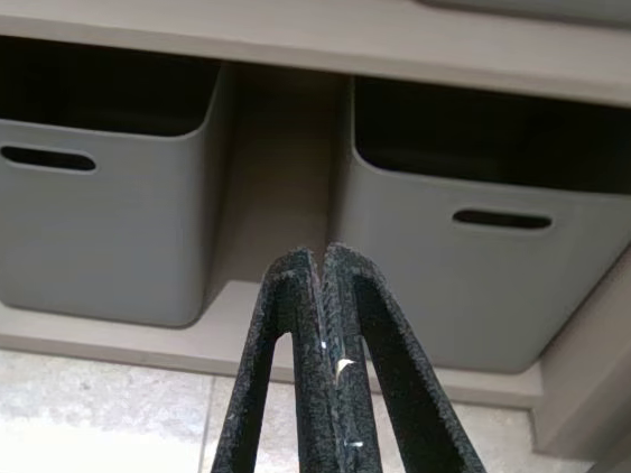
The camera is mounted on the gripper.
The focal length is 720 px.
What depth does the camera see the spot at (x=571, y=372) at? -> 75.8 cm
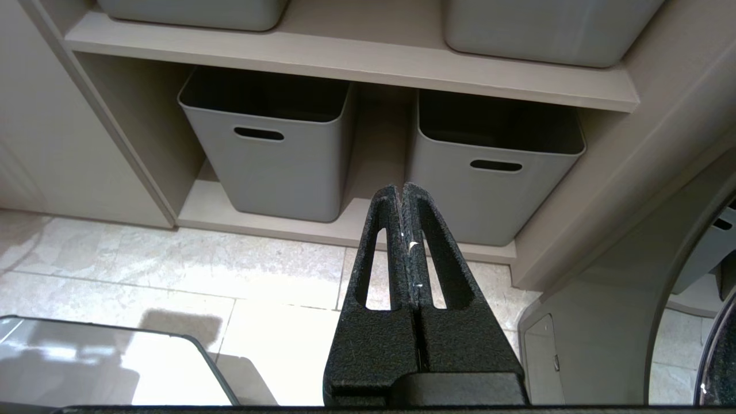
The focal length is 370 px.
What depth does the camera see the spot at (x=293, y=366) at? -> 68.2 cm
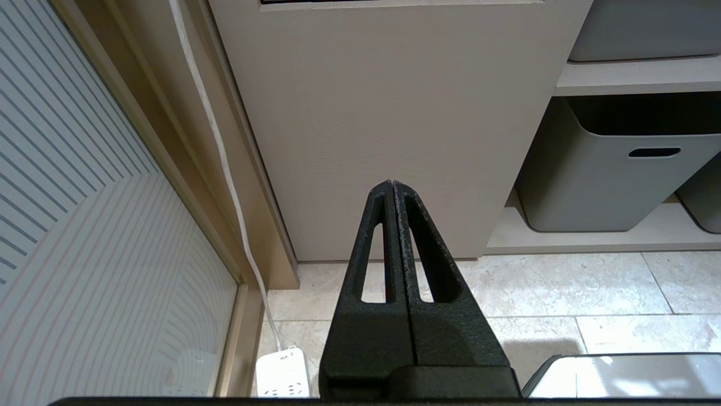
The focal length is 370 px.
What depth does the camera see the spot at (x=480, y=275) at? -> 81.0 cm
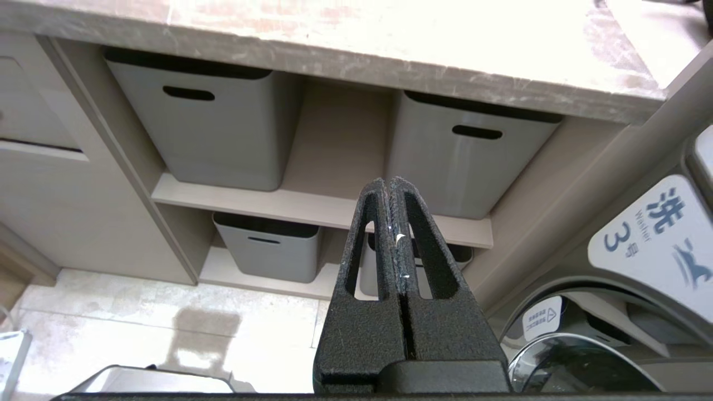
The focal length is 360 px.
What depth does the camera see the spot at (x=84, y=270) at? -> 109.2 cm
